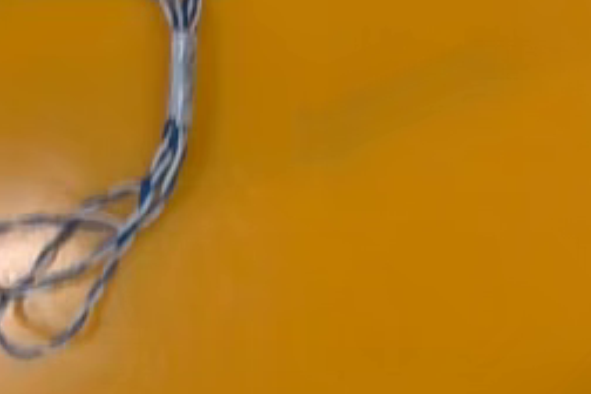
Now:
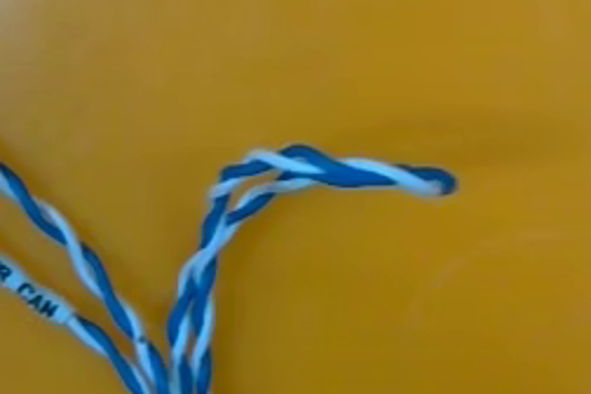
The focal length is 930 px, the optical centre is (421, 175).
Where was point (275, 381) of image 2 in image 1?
out of view
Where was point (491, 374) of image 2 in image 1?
out of view
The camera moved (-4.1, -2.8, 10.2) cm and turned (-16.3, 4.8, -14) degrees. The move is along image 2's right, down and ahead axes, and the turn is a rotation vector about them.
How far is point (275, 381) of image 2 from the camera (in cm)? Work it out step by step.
Match in image 1: out of view, so can't triangulate
Depth by eye ≈ 10.7 cm
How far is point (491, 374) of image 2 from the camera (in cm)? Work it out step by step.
Match in image 1: out of view, so can't triangulate
Depth by eye ≈ 10.8 cm
